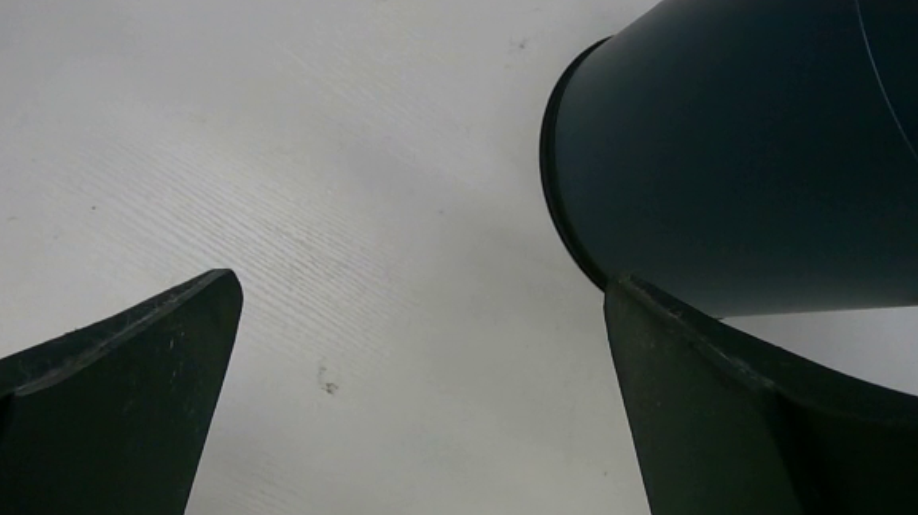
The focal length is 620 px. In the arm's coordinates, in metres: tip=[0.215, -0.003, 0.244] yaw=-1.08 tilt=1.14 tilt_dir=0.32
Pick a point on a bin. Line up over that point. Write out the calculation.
Bin: at (754, 126)
Spot straight below the gripper: (300, 327)
Gap right in the picture ≈ 0.170 m
Gap up in the picture ≈ 0.083 m
Picture right, in the arm's axes = (cos(yaw), sin(yaw)) = (cos(-1.08), sin(-1.08)) = (0.471, -0.882)
Picture up, in the arm's axes = (-sin(yaw), cos(yaw)) = (0.882, 0.471)
Move = gap right × picture right + gap up × picture up = 0.170 × (0.471, -0.882) + 0.083 × (0.882, 0.471) = (0.153, -0.111) m
Target = tip + move = (0.215, -0.003) + (0.153, -0.111) = (0.368, -0.114) m
Length of the move = √(0.153² + (-0.111)²) = 0.189 m
Lined up already (within 0.02 m)? 0.189 ≥ 0.02, so no
